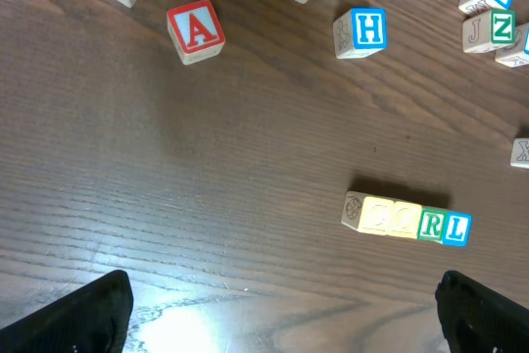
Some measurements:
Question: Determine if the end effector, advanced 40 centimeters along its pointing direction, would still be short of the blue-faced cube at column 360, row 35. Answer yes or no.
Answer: no

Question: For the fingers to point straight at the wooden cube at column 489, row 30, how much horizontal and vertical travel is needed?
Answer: 18.6 centimeters to the right, then 6.6 centimeters up

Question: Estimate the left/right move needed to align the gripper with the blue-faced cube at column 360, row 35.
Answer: 6.1 centimeters to the right

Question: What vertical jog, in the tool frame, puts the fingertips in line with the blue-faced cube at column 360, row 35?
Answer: 6.3 centimeters up

